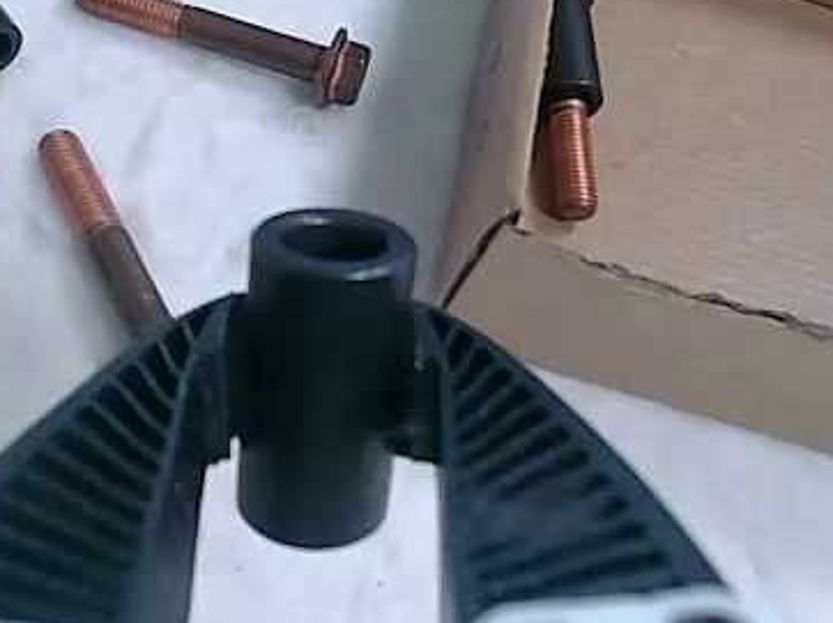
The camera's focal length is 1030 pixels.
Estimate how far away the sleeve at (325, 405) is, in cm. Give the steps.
True size ≈ 4.2 cm
Opposite edges: (325, 210), (325, 548)
Apparent size = 548 − 210 = 338 px
Depth = focal length × true size / apparent size = 1030 × 4.2 / 338 = 12.8 cm
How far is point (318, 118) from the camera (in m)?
0.258
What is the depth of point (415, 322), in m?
0.126
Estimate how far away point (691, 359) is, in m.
0.213
